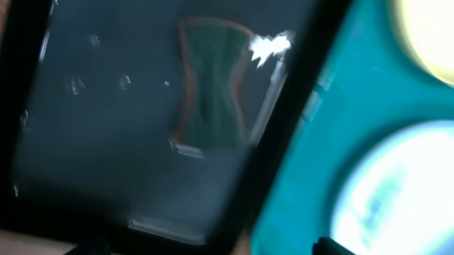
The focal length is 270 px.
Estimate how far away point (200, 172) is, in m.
0.235
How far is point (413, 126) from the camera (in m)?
0.263
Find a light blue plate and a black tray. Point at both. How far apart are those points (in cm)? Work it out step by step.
Light blue plate: pixel (376, 95), depth ≈ 24.8 cm
Black tray: pixel (70, 210), depth ≈ 22.5 cm
Difference in the image plane ≈ 28.6 cm
Depth difference = 24.8 − 22.5 = 2.3 cm
Total distance = √(difference in the image plane² + depth difference²) = √(28.6² + 2.3²) = 28.7 cm
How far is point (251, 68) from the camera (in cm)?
21.7
